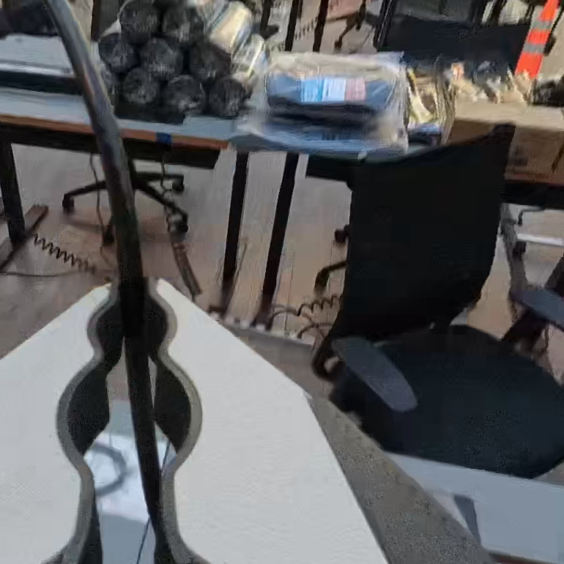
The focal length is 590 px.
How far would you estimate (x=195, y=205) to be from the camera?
3142 millimetres

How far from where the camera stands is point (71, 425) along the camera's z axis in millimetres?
86

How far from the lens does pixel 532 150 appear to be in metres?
1.869

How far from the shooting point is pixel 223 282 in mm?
2663

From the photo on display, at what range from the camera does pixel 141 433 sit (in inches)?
6.07

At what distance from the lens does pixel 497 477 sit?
44.50 inches

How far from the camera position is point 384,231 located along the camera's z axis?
1.493 meters

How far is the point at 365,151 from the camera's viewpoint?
183.0 cm
